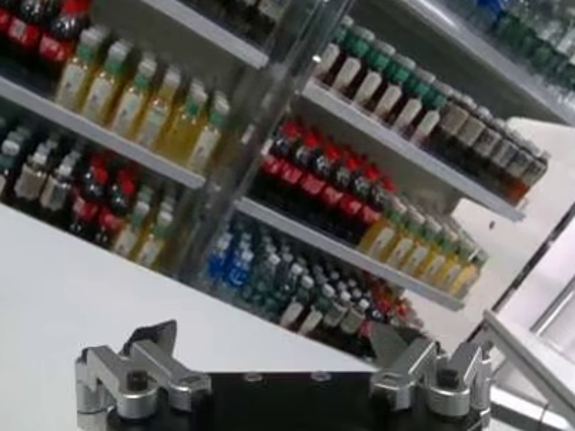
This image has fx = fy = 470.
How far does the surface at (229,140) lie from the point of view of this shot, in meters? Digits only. 1.204
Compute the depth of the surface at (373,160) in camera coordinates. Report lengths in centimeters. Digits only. 169.8
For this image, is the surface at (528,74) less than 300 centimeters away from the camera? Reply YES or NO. YES
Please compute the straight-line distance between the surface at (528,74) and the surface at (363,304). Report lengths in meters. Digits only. 0.856
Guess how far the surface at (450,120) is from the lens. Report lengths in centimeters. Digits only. 141.9
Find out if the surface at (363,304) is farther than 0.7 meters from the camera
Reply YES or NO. YES
